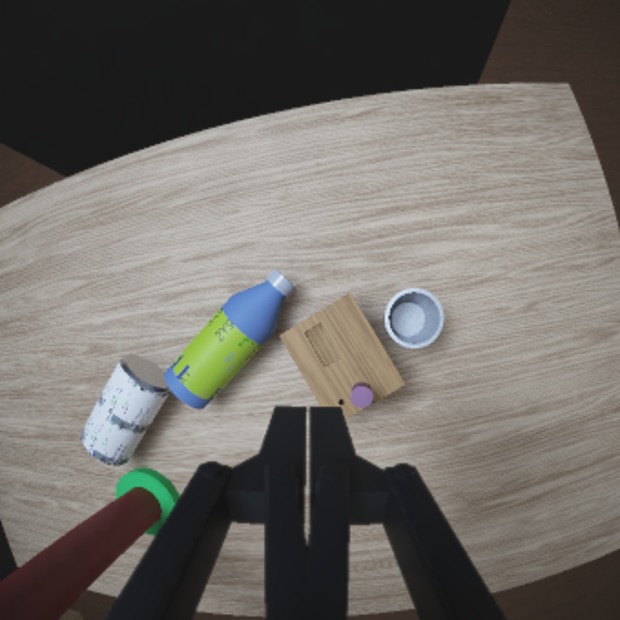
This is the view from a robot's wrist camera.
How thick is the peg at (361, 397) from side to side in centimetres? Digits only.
1.8

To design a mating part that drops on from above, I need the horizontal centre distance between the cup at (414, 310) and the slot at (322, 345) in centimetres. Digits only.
8.5

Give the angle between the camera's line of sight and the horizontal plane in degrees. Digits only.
82

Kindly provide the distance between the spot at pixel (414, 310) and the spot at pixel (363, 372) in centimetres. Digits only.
10.3

